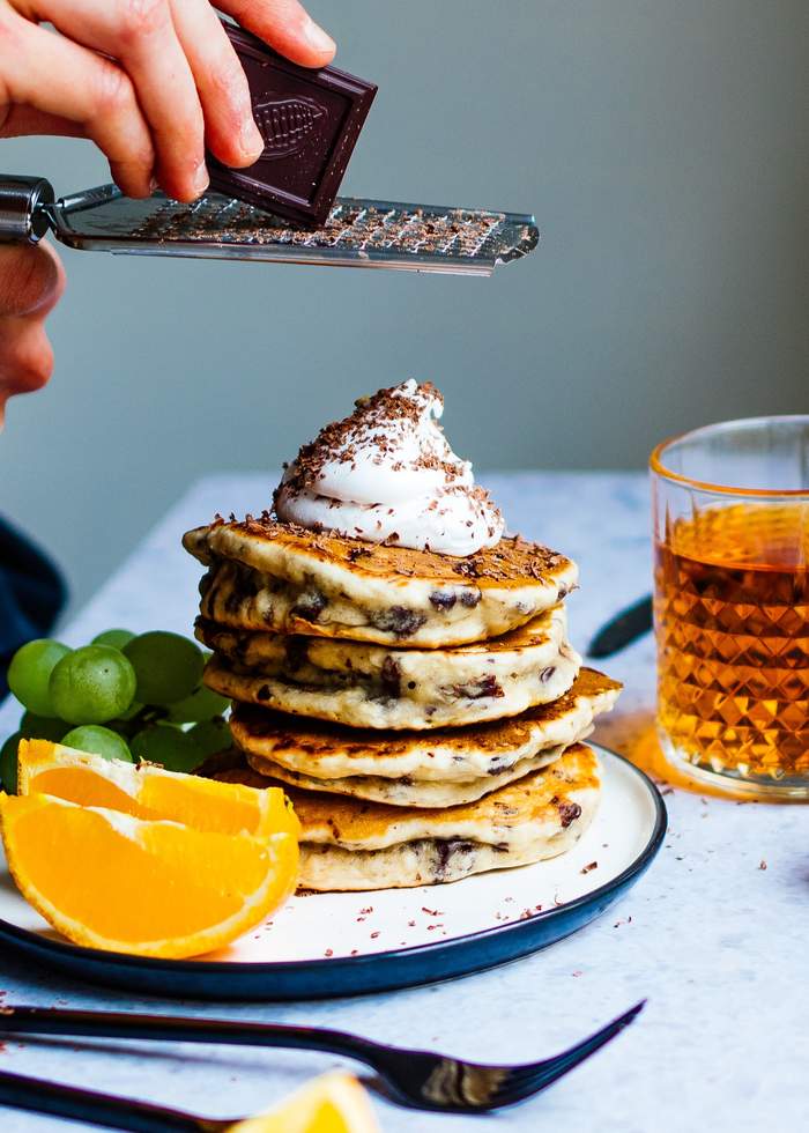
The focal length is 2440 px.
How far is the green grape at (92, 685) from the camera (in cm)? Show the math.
Edges: (48, 685), (136, 685)
Real span: about 2.3 cm
Apparent span = 136 - 48 = 88 px
Depth = focal length * real span / apparent span = 2440 * 2.3 / 88 = 63.8 cm
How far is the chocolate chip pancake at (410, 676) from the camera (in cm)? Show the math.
Edges: (203, 678), (579, 666)
Real span: about 9.1 cm
Apparent span = sqrt((579 - 203)^2 + (678 - 666)^2) = 376 px
Depth = focal length * real span / apparent span = 2440 * 9.1 / 376 = 59.1 cm
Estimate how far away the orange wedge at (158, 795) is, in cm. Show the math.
Edges: (17, 765), (299, 823)
Real span: about 6.8 cm
Apparent span = sqrt((299 - 17)^2 + (823 - 765)^2) = 288 px
Depth = focal length * real span / apparent span = 2440 * 6.8 / 288 = 57.6 cm
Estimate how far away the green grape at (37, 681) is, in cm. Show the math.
Edges: (48, 638), (31, 713)
Real span: about 2.0 cm
Apparent span = sqrt((48 - 31)^2 + (713 - 638)^2) = 77 px
Depth = focal length * real span / apparent span = 2440 * 2.0 / 77 = 63.4 cm
